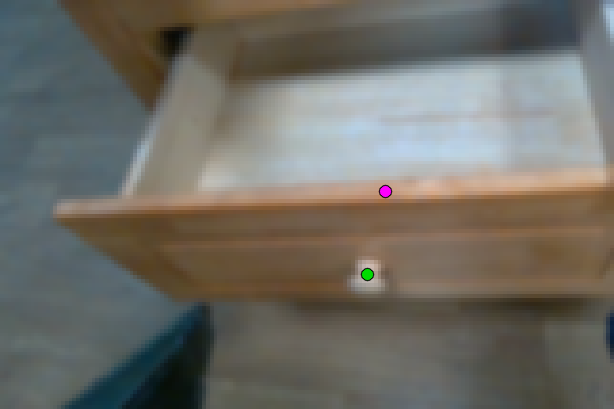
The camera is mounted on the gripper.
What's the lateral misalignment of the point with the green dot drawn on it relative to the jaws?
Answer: 0.5 centimetres left
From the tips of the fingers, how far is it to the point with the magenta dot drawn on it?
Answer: 14.8 centimetres
